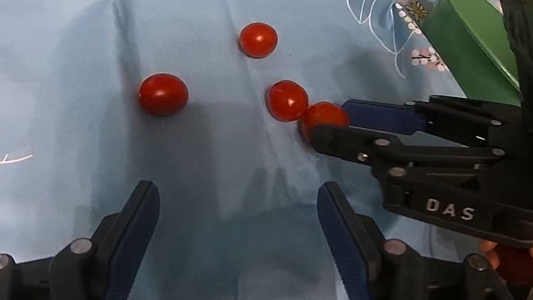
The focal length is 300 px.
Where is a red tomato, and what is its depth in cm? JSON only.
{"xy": [163, 93], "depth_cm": 17.2}
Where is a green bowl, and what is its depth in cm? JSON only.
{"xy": [463, 27], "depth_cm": 22.2}
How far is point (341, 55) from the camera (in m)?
0.26
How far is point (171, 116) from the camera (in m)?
0.18
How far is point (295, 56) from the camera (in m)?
0.24
